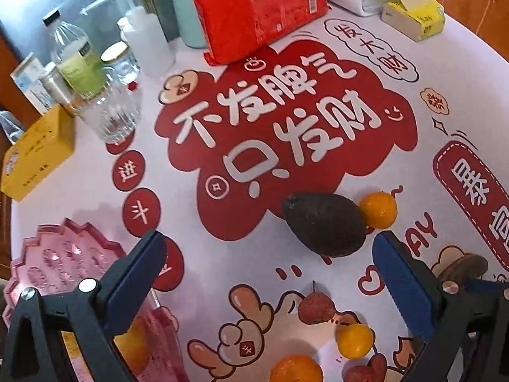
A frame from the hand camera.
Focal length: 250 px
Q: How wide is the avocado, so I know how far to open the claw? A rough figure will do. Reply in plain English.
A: The avocado: about 7 centimetres.
